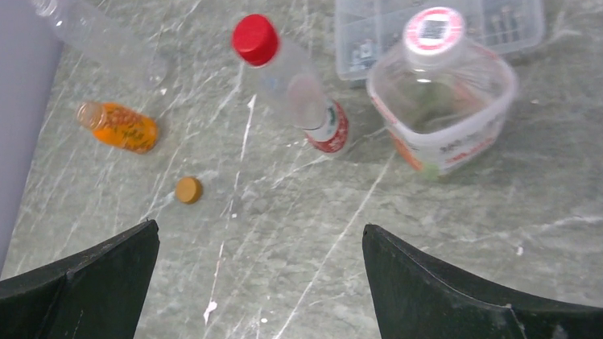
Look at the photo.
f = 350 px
> Would a stick that only spans the distance from the camera to the orange cap at (188, 187) be long enough to touch the red cap at (254, 35) from the camera?
Yes
> With a close-up lens at one fixed working distance, which of the squat orange bottle at (121, 127) or the red cap at (254, 35) would take less scanning to image completely?
The red cap
> A list of the two items meant to run from right to left was accidentally written left to right. Which item heads that mistaken list, the white-labelled bottle at (290, 84) or the orange cap at (188, 187)?
The orange cap
> If a second camera were placed far out along the first camera's view direction, facing back at it, which object would it see as closer, the white-labelled bottle at (290, 84) or the orange cap at (188, 187)?
The orange cap
> If the two were slid sideways, each keeping its distance from the camera, until they overlapped in the picture, which of the squat orange bottle at (121, 127) or the red cap at (254, 35) would be partly hidden?
The squat orange bottle
> If the arm's fingers were set just wide enough for the squat orange bottle at (121, 127), would they be too narrow for the red cap at (254, 35)?
No
